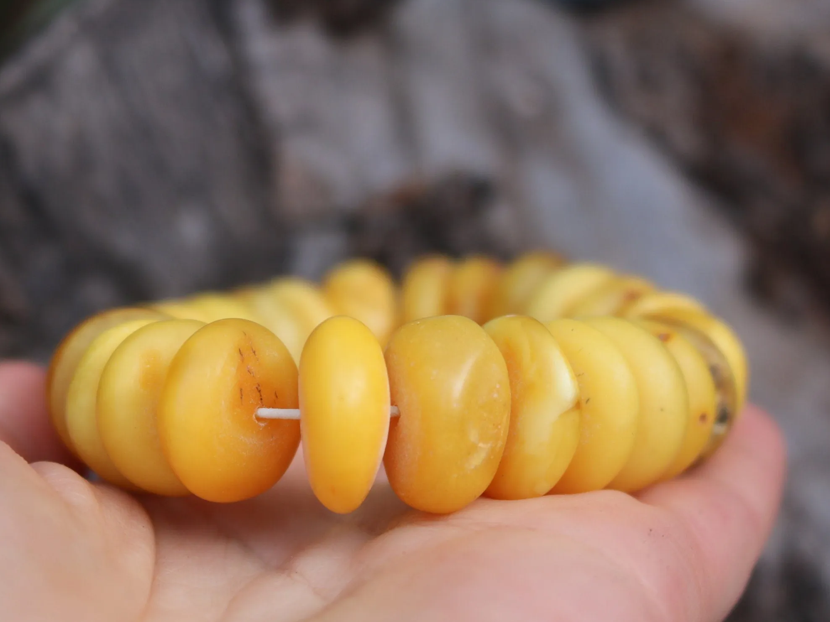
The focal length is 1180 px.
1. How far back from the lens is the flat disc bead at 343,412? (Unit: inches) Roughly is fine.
The camera is separated from the flat disc bead at 343,412 by 4 in.
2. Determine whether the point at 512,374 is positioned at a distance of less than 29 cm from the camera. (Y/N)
Y.
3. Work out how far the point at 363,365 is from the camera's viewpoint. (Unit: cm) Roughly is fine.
In this image, the depth of the point at 363,365 is roughly 11 cm.
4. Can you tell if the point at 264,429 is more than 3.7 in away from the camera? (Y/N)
Y.
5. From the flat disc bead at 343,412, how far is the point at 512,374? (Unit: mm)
In the real scene, the flat disc bead at 343,412 and the point at 512,374 are separated by 21 mm, point to point.
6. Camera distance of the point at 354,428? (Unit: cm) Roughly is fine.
The point at 354,428 has a depth from the camera of 11 cm.
